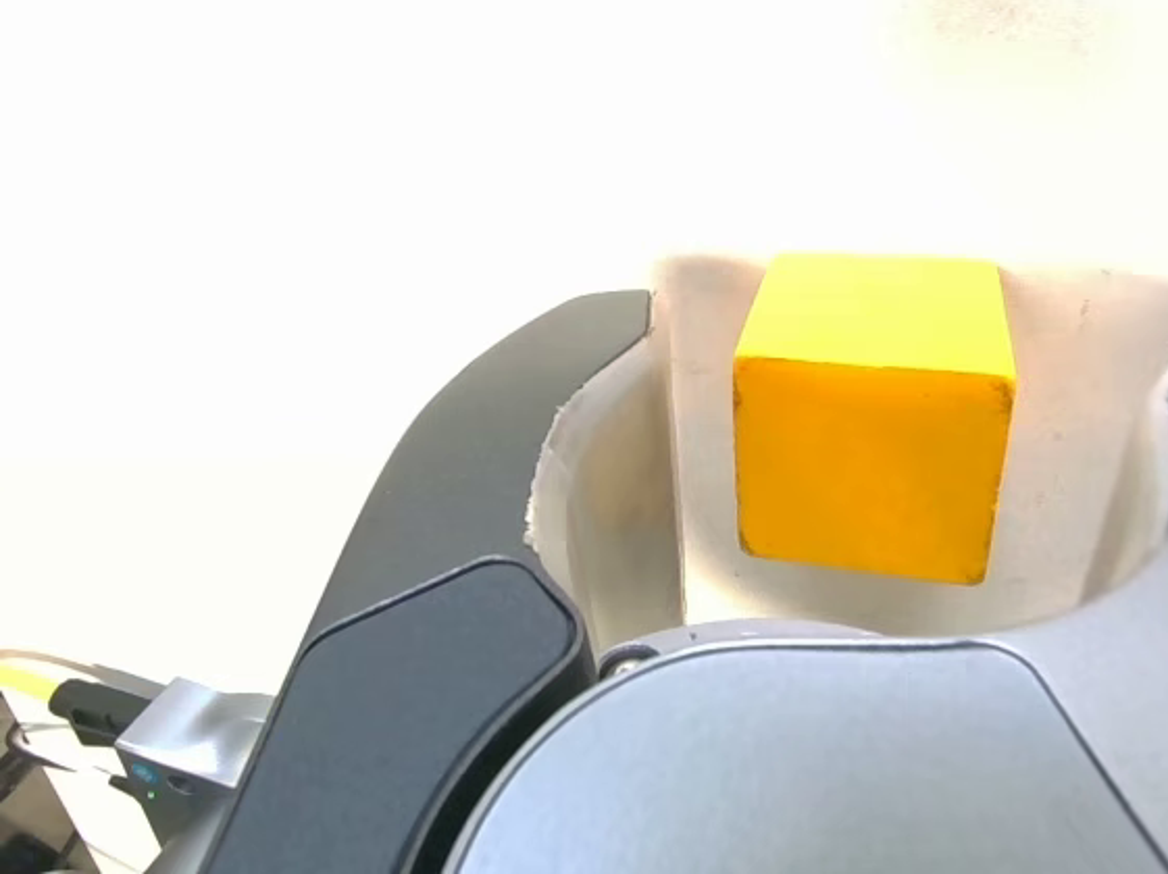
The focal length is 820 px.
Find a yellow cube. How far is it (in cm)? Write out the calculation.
Position in the image: (877, 379)
Edges: (736, 391), (1009, 428)
Span in the image = sqrt((1009 - 736)**2 + (428 - 391)**2) = 275 px
Actual span ~ 3.6 cm
Distance from the camera = focal length * actual span / span in the image = 820 * 3.6 / 275 = 10.7 cm
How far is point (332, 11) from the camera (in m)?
0.149
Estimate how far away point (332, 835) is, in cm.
5.6
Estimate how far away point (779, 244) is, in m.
0.147
